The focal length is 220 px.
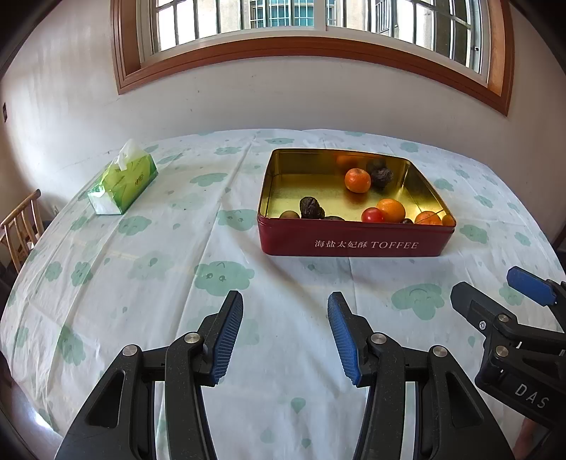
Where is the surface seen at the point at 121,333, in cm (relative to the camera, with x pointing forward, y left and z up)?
(16.6, 17.3, -9.9)

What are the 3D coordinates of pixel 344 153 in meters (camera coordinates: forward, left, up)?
(0.334, -0.100, 0.144)

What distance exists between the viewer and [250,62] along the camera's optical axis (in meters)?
0.50

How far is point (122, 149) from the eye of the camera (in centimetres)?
28.7

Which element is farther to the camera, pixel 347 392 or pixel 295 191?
pixel 295 191

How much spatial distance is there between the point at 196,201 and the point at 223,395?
27.4 centimetres

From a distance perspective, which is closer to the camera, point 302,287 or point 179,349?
point 179,349

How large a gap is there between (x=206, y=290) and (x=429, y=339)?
23.0cm

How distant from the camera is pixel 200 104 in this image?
598 millimetres

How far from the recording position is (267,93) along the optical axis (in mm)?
570

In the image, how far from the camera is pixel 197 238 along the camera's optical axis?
26.1 cm

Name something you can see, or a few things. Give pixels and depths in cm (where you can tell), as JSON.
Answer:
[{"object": "red tomato", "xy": [372, 215], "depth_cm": 24.7}, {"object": "red toffee tin", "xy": [354, 244], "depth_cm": 22.3}, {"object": "tablecloth", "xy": [142, 265], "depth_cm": 23.0}, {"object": "green tissue box", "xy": [122, 182], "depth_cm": 29.8}, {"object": "wooden chair", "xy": [21, 226]}, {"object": "orange mandarin", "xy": [357, 179], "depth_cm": 30.8}]

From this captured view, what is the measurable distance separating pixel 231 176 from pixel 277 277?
0.23 metres

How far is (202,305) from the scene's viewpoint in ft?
0.65

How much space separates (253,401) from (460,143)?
0.95 meters

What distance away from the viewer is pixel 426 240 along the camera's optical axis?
0.21 metres

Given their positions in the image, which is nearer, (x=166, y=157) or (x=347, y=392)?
(x=347, y=392)

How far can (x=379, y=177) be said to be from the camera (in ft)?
1.07
